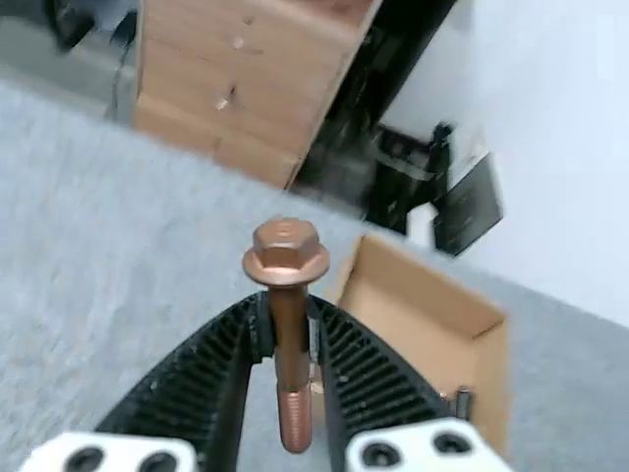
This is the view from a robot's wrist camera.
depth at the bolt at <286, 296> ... 0.117 meters.
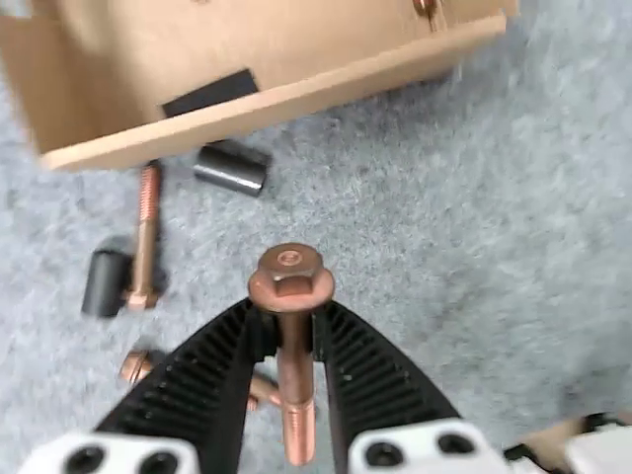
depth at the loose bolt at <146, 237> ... 0.233 meters.
